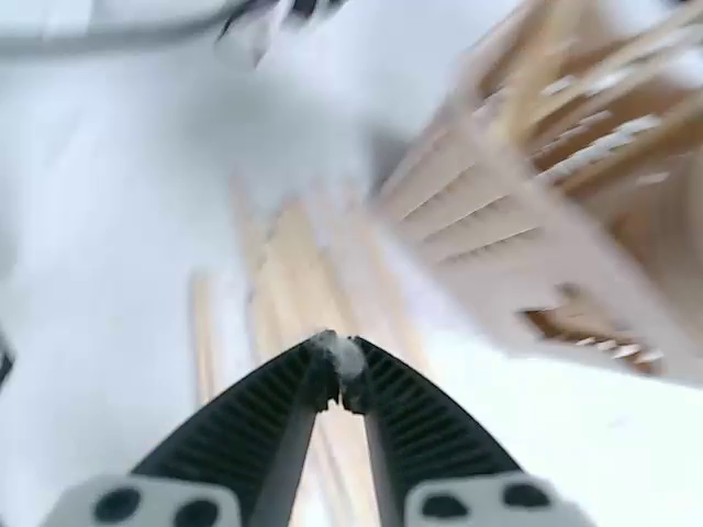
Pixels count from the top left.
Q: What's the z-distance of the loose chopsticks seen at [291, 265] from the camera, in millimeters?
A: 286 millimeters
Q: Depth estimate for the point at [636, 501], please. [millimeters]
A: 304 millimeters
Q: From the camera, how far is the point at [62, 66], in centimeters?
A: 27.9 centimeters
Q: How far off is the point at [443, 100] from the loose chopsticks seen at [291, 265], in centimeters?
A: 14.6 centimeters
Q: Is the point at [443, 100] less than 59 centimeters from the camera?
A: yes
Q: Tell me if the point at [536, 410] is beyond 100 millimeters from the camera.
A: yes
